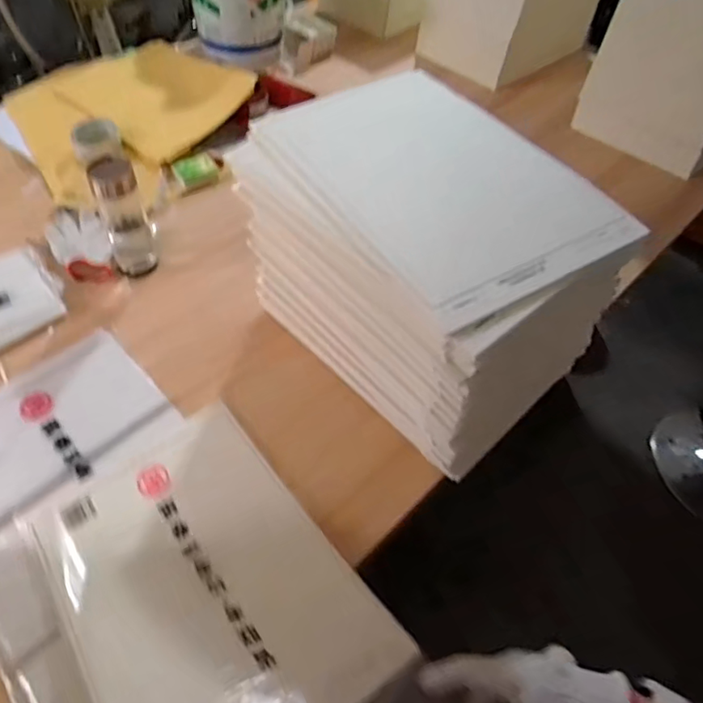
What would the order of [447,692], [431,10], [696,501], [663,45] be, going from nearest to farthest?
[447,692] → [663,45] → [431,10] → [696,501]

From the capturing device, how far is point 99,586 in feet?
1.947

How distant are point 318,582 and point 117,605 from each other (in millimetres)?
204

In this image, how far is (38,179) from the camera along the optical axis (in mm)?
1010

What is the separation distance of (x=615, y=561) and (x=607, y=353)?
570 mm

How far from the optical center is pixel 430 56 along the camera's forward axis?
1.325m

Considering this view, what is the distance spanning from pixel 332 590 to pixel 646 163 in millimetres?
1011

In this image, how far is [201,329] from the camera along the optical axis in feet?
2.722

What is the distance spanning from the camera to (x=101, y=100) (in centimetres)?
111.8

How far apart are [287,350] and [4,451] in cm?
38.8

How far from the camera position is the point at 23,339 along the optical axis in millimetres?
794

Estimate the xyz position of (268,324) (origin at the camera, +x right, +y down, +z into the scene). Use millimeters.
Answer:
(-128, -42, 837)

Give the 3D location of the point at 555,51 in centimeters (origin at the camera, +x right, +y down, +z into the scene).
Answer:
(57.7, -85.7, 155.6)

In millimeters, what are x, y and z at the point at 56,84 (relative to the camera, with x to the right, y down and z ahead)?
(-653, -589, 1145)

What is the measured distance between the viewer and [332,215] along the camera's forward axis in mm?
554

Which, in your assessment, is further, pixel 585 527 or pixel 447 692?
pixel 585 527

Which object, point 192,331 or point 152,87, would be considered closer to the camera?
point 192,331

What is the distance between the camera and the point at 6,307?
0.819 meters

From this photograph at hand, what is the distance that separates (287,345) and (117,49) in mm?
1026

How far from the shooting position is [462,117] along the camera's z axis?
0.664 meters

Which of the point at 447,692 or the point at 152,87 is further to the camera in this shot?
the point at 152,87

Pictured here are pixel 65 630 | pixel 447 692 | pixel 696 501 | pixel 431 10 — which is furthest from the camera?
pixel 696 501

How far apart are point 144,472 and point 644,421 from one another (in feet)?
5.113
